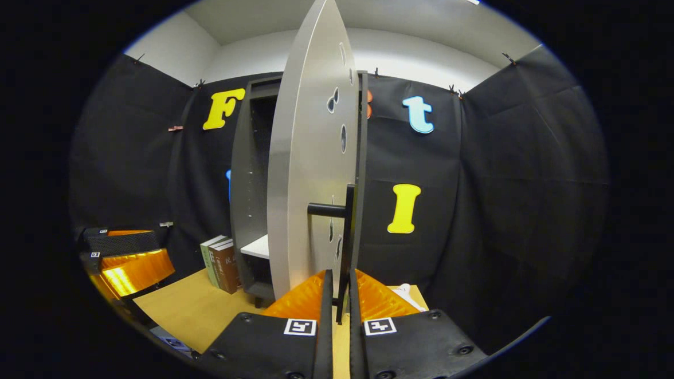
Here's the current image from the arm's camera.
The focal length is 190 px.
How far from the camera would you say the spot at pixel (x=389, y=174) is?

0.918 m.

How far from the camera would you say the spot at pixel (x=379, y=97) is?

0.870 m.

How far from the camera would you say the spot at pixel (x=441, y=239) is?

0.938 m.

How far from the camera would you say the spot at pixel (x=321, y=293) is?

0.098 m.

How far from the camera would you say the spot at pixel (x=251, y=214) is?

0.503 m.

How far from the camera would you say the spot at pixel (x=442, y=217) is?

0.926 m.

